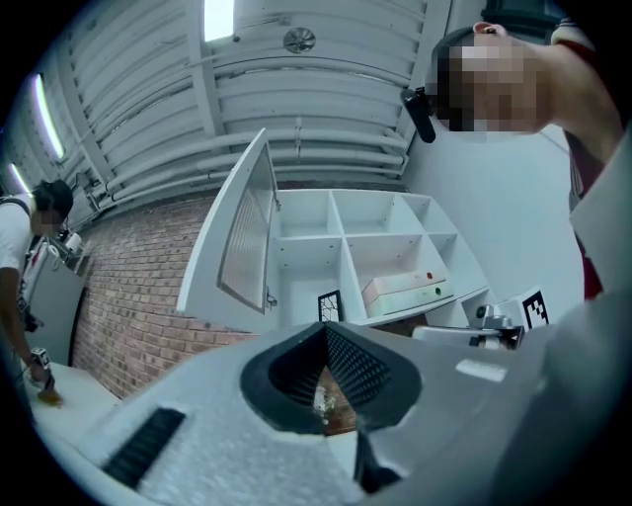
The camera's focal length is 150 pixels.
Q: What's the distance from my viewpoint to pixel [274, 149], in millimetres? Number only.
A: 1029
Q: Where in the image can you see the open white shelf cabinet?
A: [347, 237]
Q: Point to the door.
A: [241, 241]
